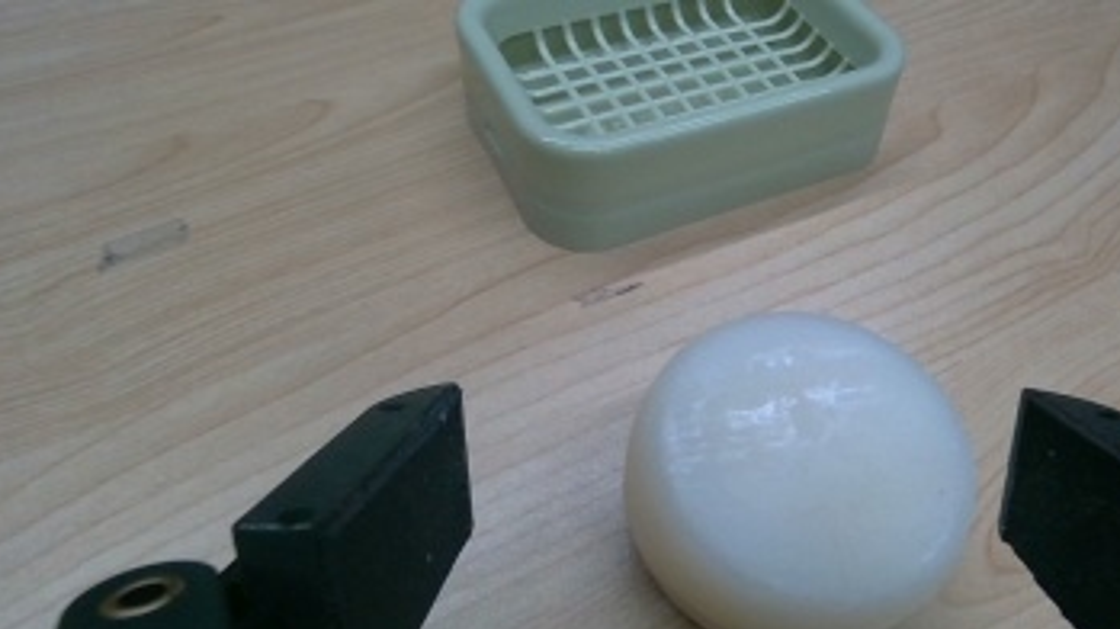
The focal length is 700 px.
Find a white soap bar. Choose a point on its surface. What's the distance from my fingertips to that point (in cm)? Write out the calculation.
Where the fingertips would meet: pixel (727, 431), depth ≈ 11.4 cm
White soap bar: pixel (800, 476), depth ≈ 12.1 cm
Forward = object depth - fingertip depth = 12.1 - 11.4 = 0.7 cm
Right of the fingertips ≈ 1.3 cm
Down from the fingertips ≈ 0.8 cm
Distance = √(forward² + right² + down²) = √(0.7² + 1.3² + 0.8²) = 1.7 cm
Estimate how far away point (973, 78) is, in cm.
25.8
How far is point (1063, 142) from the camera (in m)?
0.241
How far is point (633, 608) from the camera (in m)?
0.145
